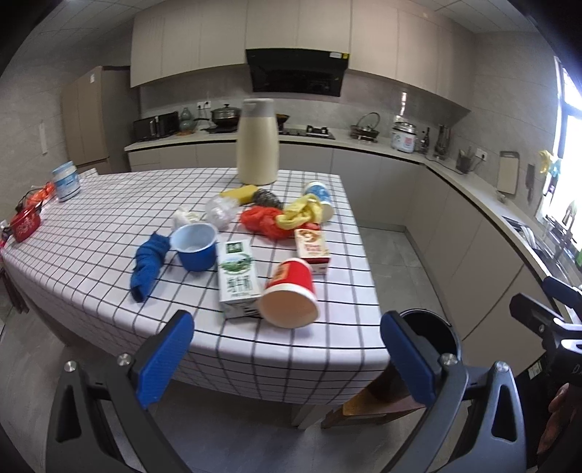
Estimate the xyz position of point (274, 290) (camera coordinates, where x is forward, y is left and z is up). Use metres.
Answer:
(0.236, 0.011, -0.045)

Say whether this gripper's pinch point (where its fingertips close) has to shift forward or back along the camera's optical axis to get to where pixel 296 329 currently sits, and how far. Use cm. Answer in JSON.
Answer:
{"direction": "forward", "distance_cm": 13.5}

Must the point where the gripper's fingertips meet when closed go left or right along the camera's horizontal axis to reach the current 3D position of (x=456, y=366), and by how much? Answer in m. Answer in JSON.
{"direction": "right", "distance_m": 0.065}

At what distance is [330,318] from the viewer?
28.1 centimetres

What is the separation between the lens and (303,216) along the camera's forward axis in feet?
1.309

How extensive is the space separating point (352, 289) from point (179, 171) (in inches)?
29.32

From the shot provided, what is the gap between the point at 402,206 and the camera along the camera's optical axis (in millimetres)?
1876

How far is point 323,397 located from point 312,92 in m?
2.281

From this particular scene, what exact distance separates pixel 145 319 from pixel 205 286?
10.4 cm

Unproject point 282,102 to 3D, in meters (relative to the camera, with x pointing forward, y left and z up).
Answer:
(1.891, 0.015, 1.463)

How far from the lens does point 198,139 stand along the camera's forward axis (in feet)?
5.483

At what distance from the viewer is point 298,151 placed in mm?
1682

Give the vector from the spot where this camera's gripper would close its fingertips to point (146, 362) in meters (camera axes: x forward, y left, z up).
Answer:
(-0.068, 0.051, -0.008)

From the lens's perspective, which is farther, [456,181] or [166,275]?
[456,181]

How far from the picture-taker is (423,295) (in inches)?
55.54

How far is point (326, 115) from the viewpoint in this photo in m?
1.929

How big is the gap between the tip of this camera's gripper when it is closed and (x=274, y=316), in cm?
12.6

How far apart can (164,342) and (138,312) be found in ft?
0.818

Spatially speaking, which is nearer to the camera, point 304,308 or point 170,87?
point 304,308

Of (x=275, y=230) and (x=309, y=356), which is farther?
(x=275, y=230)

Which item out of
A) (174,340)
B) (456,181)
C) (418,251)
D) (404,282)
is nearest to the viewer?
(174,340)

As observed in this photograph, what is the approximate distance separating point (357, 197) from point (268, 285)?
6.021 feet

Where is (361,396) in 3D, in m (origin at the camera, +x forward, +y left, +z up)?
(0.538, -0.236, -0.451)

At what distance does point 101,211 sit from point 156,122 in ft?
5.963

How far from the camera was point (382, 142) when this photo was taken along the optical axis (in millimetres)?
1886

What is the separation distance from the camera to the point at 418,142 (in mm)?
1778

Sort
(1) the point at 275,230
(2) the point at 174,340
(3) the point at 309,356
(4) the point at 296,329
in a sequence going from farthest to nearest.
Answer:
(1) the point at 275,230 > (4) the point at 296,329 > (3) the point at 309,356 > (2) the point at 174,340
